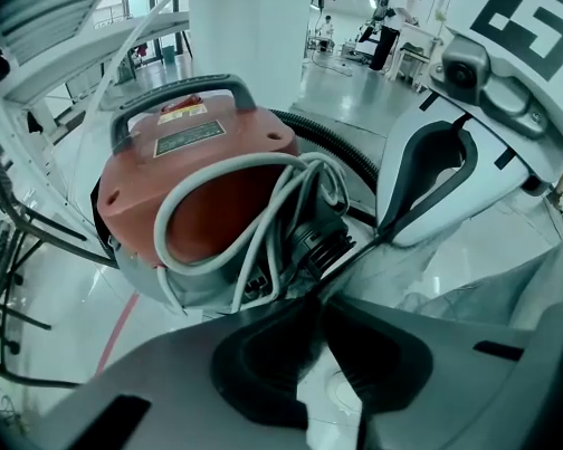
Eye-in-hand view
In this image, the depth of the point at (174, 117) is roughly 167mm.
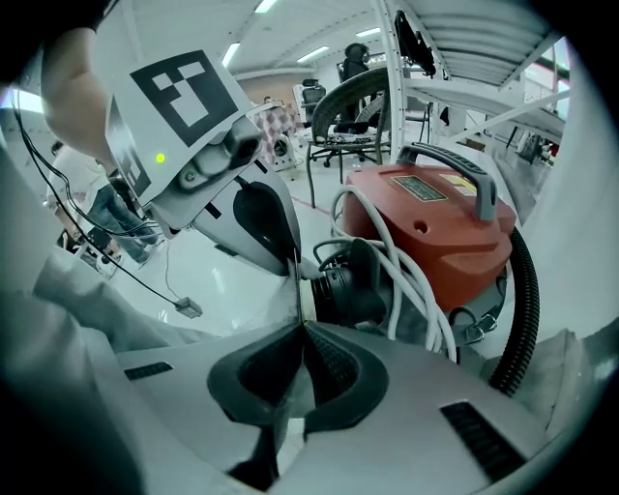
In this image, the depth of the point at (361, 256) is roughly 111mm.
